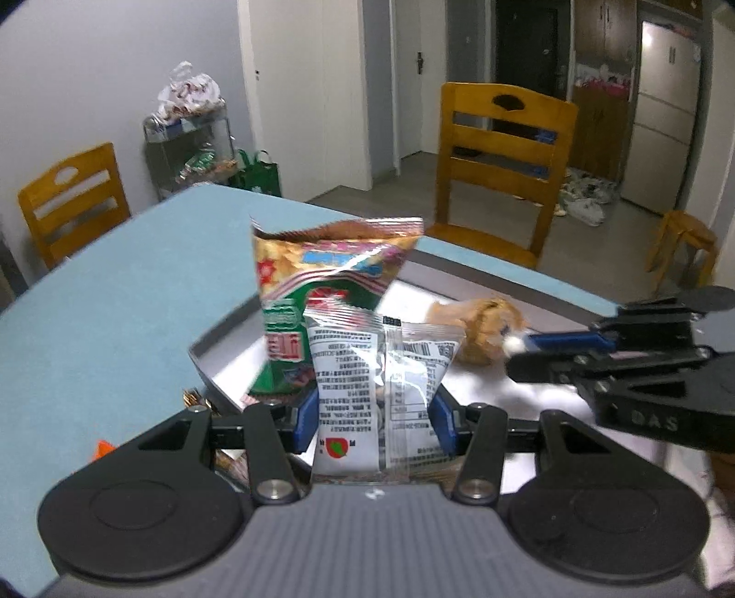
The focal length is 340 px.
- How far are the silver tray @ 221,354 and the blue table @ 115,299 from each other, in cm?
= 22.9
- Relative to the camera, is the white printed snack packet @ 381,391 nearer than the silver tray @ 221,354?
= Yes.
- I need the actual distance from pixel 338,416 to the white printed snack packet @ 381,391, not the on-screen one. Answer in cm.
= 2.1
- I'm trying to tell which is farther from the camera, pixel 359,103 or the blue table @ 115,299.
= pixel 359,103
